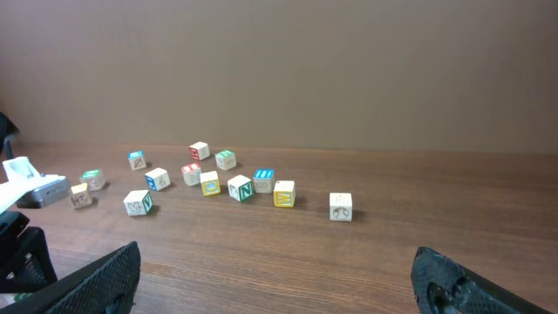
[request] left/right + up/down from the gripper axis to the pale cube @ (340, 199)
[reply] Right: 3.5 inches, then down: 5.9 inches
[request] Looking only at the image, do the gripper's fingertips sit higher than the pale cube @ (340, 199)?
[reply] No
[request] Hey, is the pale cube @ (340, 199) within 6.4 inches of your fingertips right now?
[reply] No
